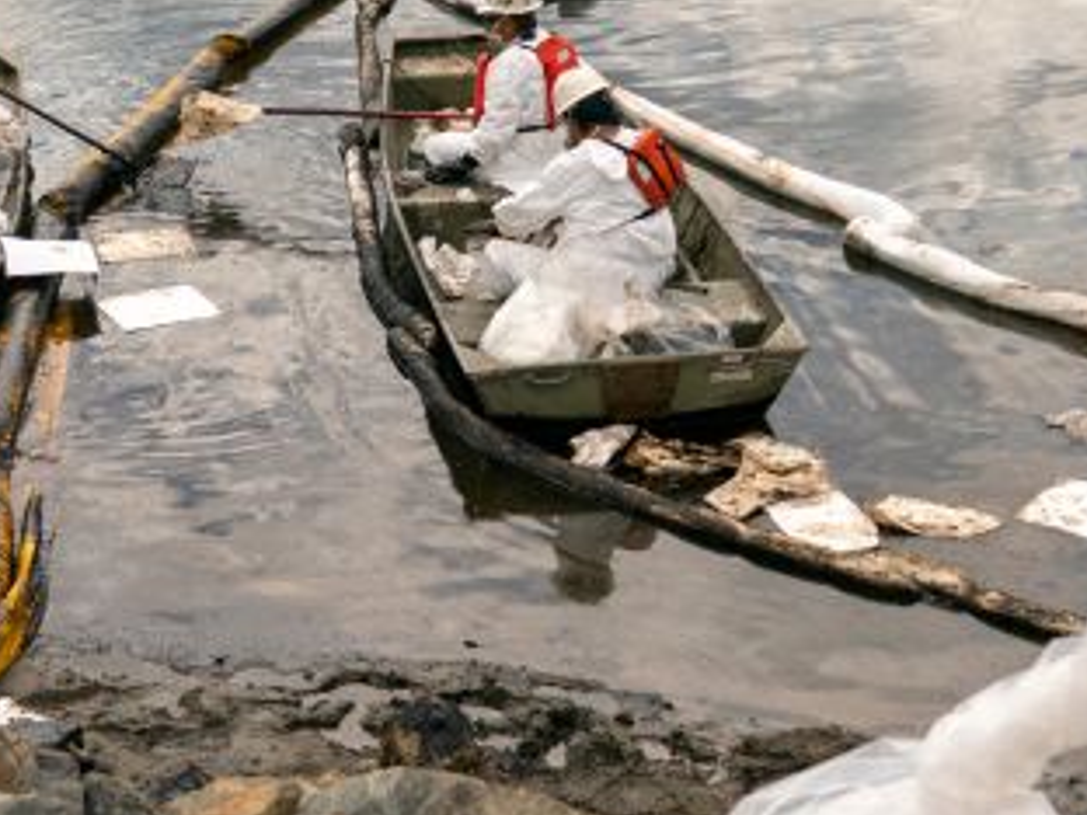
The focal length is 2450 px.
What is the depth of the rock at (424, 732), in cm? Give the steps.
Edge pixels: (371, 732), (475, 732)
True size ~ 38.9 cm
Apparent size = 475 - 371 = 104 px
Depth = focal length * true size / apparent size = 2450 * 38.9 / 104 = 916.4 cm
